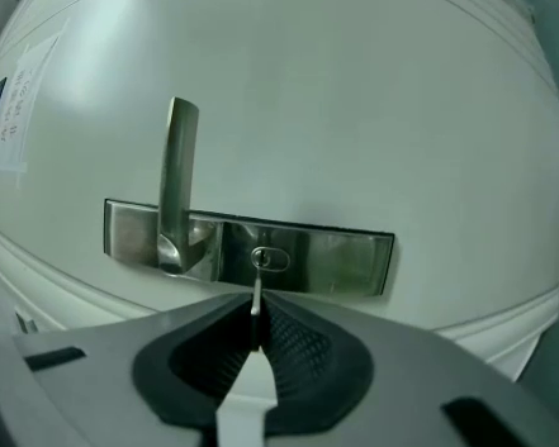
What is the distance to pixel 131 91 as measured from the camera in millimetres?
157

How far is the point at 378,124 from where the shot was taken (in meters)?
0.174

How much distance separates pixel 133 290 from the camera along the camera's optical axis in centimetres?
19.1

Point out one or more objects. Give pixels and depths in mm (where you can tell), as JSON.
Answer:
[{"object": "keyhole", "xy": [265, 260], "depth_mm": 179}, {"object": "lever handle", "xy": [179, 176], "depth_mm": 115}, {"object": "key", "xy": [255, 298]}, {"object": "steel lock plate", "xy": [340, 260], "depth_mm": 184}]

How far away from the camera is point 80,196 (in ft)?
0.563

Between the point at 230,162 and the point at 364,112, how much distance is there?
14.8cm

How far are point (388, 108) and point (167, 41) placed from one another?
0.903ft

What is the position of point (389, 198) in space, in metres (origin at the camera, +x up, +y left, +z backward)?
(0.024, -0.114, -0.185)

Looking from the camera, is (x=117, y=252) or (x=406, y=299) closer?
(x=117, y=252)

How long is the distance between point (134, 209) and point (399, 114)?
0.302 metres

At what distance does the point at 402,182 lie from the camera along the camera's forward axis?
18.4 centimetres

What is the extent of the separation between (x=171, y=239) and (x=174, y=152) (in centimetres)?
6.0

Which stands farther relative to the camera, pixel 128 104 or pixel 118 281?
pixel 118 281

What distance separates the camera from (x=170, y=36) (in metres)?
0.148

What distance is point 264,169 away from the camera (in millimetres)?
177

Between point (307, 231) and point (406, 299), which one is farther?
point (406, 299)

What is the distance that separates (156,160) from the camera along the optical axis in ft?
0.561

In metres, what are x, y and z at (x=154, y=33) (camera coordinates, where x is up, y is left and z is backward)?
(0.245, 0.159, -0.145)
